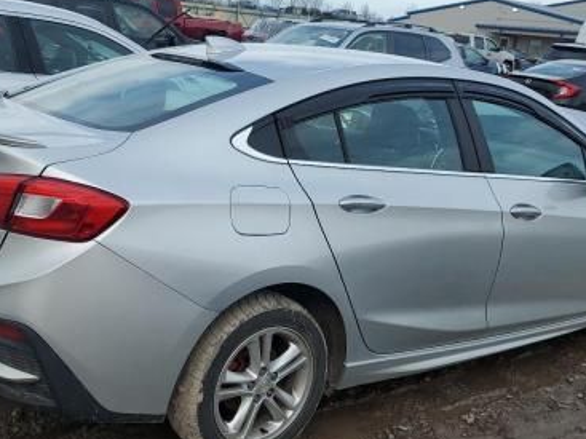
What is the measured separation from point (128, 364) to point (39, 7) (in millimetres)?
4216

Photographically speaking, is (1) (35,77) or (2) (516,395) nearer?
(2) (516,395)

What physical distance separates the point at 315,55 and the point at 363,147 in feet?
2.12

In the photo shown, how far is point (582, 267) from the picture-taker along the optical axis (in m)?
4.36

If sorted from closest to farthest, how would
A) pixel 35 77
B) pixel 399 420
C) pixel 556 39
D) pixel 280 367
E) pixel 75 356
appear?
pixel 75 356 < pixel 280 367 < pixel 399 420 < pixel 35 77 < pixel 556 39

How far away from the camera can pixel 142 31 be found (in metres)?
11.9

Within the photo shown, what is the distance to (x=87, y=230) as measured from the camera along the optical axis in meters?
2.67

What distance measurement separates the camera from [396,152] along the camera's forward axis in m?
3.60

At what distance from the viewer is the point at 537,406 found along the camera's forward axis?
4.10 meters

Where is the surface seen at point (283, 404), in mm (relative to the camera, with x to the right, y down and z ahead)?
(-38, 741, 3272)

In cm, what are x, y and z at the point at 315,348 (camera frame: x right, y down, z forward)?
(9, 51, 326)

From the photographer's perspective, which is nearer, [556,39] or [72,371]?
[72,371]

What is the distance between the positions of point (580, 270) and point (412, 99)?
1.41 meters

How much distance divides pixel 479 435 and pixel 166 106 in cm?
202

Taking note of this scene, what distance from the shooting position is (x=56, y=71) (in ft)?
20.3

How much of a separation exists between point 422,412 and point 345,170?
1.30m

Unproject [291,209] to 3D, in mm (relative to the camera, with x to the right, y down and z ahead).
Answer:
(-6, -35, 3081)

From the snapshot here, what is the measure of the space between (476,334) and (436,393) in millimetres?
404

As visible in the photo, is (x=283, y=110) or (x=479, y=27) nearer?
(x=283, y=110)

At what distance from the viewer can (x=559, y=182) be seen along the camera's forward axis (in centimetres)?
422

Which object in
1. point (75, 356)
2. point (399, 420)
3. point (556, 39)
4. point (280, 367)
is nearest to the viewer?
point (75, 356)

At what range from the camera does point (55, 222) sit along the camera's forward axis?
2670 millimetres

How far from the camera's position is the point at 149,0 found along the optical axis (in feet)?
64.5
